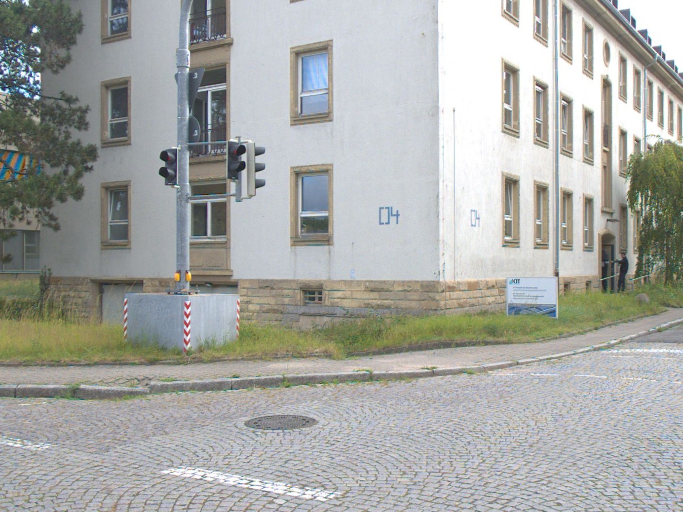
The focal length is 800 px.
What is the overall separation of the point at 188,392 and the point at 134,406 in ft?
4.51

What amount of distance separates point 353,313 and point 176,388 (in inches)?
466

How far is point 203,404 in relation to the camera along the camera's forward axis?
9.50 m

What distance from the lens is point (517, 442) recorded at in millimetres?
6984

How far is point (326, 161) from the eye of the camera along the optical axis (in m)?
23.3

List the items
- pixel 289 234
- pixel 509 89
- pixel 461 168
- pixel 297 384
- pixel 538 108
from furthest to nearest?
pixel 538 108 > pixel 509 89 > pixel 289 234 > pixel 461 168 > pixel 297 384

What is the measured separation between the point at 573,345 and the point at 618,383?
5684 mm

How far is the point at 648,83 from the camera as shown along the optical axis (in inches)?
1705

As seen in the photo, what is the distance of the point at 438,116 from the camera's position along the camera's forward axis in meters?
21.4

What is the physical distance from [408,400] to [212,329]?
16.8ft

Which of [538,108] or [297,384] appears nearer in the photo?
[297,384]

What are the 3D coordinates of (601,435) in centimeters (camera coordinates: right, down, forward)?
(239, 157, 730)

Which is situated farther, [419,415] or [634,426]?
[419,415]

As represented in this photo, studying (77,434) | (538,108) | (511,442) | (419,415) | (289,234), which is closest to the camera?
(511,442)

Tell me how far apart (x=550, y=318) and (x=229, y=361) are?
9156 mm

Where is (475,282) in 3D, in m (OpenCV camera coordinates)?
(3.92, 0.74, 23.20)

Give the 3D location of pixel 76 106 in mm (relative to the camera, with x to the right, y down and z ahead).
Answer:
(-8836, -4761, 26656)

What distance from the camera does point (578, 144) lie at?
105 ft

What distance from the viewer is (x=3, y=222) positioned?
22776mm

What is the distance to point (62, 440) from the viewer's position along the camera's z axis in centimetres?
715

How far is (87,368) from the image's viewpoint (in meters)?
12.3

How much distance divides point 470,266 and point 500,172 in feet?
12.2

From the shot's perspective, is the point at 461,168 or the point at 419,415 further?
the point at 461,168
